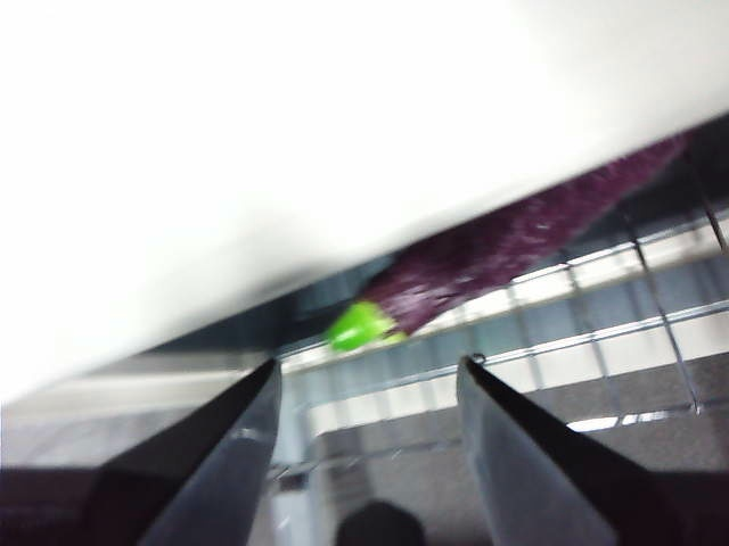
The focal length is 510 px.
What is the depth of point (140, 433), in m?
0.460
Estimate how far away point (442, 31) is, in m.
0.067
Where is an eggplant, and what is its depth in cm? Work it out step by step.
Position in the image: (513, 245)
Edges: (327, 335), (686, 142)
Size in pixels = √((686 - 327)² + (335 - 142)²) = 408 px
Physical size ≈ 13.9 cm
Distance from the camera = focal length × physical size / size in pixels = 510 × 13.9 / 408 = 17.4 cm
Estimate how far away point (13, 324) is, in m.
0.144
